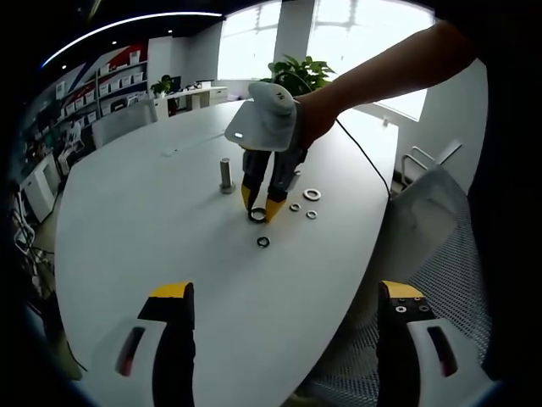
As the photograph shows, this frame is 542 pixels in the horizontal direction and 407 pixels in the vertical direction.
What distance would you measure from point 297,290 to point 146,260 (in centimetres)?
21.9

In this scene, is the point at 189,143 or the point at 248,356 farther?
the point at 189,143

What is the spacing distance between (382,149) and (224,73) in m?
3.79

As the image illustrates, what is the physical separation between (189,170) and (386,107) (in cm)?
242.2

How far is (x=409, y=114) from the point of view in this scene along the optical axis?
5.363 feet

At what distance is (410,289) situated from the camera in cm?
8.0

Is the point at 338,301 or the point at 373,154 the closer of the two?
the point at 338,301

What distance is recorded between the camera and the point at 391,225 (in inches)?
12.60

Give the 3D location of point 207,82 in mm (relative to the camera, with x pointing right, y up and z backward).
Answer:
(-1433, 2448, -2683)

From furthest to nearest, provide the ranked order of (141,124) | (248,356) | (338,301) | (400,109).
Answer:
(400,109) > (141,124) > (338,301) > (248,356)

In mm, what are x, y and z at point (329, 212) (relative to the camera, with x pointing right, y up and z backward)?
(88, -9, -323)

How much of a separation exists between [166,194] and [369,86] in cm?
40.0

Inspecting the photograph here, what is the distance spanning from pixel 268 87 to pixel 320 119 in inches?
3.71

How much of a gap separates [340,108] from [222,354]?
1.072 ft

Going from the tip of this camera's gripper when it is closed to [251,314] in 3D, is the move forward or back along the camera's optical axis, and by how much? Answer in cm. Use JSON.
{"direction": "forward", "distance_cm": 6.2}

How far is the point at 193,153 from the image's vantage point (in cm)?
45.5

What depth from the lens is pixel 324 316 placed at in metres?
0.18

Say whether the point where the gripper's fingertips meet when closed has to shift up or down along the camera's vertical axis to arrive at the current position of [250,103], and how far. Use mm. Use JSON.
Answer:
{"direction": "up", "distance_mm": 164}

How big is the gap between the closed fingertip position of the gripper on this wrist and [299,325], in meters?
0.10

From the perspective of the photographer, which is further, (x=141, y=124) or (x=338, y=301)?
(x=141, y=124)

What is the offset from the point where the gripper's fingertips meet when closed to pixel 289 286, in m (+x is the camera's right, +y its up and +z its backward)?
(0.007, -0.040, -0.095)

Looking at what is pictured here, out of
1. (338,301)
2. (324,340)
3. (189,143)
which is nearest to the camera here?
(324,340)

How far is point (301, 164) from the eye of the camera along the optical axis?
45.2cm

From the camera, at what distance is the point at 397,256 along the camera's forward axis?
244 millimetres

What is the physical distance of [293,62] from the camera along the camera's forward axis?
2.300ft

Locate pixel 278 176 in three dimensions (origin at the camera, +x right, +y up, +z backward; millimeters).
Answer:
(-4, 41, -235)

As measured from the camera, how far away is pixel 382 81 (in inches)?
6.53
